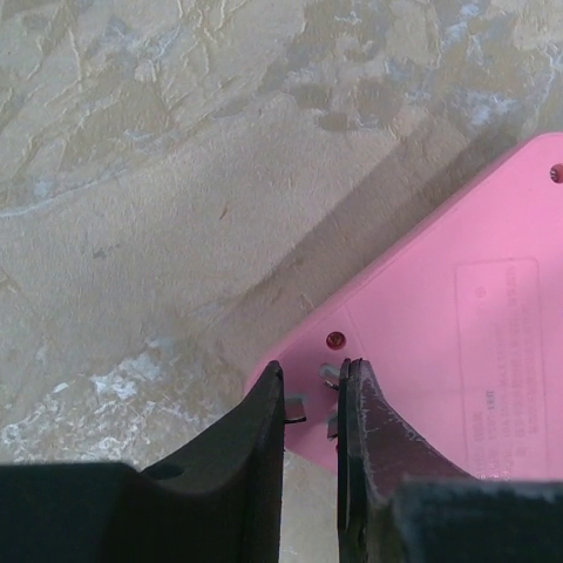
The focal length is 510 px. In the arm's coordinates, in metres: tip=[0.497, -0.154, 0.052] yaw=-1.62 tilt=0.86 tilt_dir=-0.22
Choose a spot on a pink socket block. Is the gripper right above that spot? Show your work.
Pink socket block: at (472, 311)
Going straight down, the gripper lands at: (306, 351)
Gap right in the image ~ 0.046 m
Gap up in the image ~ 0.016 m
Image right, in the arm's axes = (cos(yaw), sin(yaw)) = (cos(-1.62), sin(-1.62)) = (-0.049, -0.999)
Image up, in the arm's axes = (-sin(yaw), cos(yaw)) = (0.999, -0.049)
Move = gap right * image right + gap up * image up = 0.046 * (-0.049, -0.999) + 0.016 * (0.999, -0.049) = (0.014, -0.047) m
Target = tip + move = (0.497, -0.154) + (0.014, -0.047) = (0.511, -0.201) m
Length of the move = sqrt(0.014**2 + (-0.047)**2) = 0.049 m
Lined up (within 0.02 m)? 0.049 >= 0.02, so no
